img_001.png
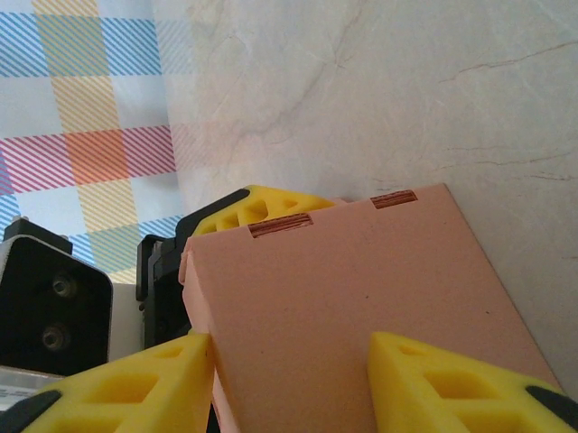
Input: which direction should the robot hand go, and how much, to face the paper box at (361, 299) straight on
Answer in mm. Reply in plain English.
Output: The sideways and vertical offset from the gripper's axis to the paper box at (361, 299) is 21 mm right and 6 mm up.
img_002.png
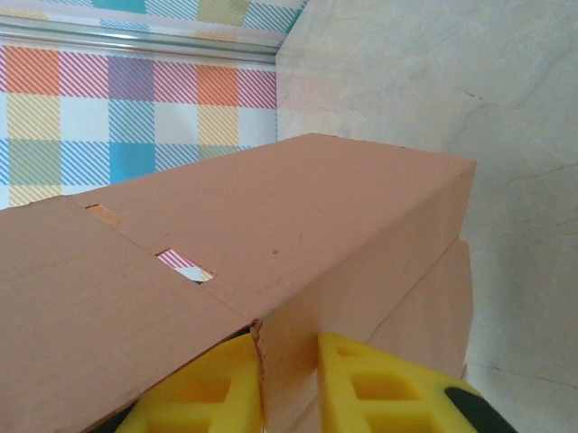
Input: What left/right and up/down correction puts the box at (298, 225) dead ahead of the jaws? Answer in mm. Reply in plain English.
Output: For the TCP to aim directly at the box at (298, 225), the required in-plane correction is 3 mm right and 23 mm up.
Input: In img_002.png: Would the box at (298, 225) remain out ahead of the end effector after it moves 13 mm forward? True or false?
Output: True
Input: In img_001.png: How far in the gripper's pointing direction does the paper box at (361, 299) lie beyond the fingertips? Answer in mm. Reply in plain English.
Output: Along the tool axis, the paper box at (361, 299) sits beyond the tool tip by 14 mm.
